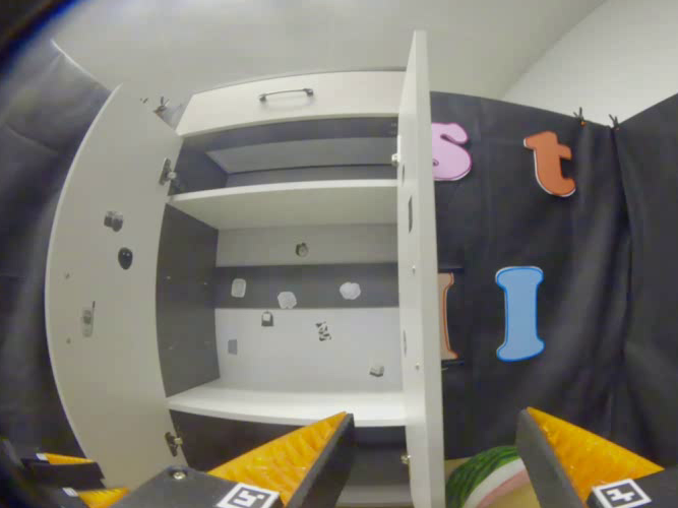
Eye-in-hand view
I want to know how far pixel (481, 186) is from the watermelon-slice toy @ (483, 480). In m, please. No need to be exact. About 0.93 m
Now determine: the watermelon-slice toy @ (483, 480) or pixel (323, 505), which is farther from the camera? The watermelon-slice toy @ (483, 480)
Report the point-to-point distance between pixel (189, 109) and pixel (323, 505). In m, please. No need to be exact. About 0.78 m
Pixel (481, 186) vs pixel (293, 215): is the first one farther from the camera? (Y/N) Y
